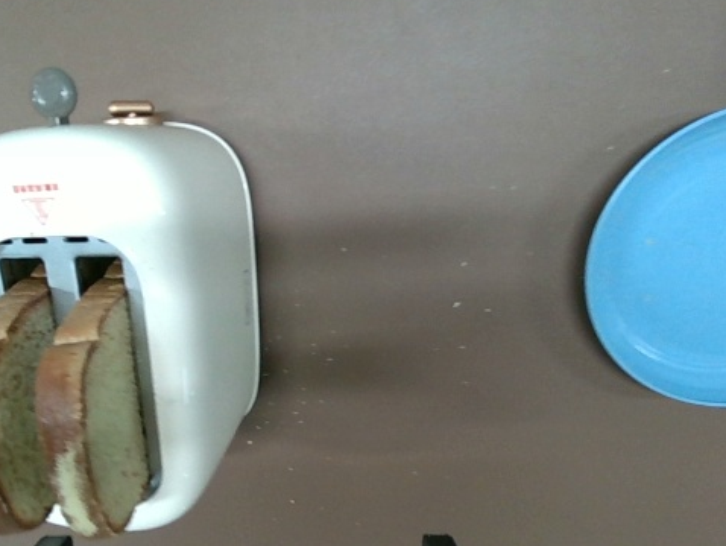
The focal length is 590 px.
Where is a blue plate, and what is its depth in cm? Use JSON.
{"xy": [679, 245], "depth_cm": 38.7}
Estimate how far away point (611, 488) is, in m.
0.46
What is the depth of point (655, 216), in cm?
38.2
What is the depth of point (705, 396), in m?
0.41
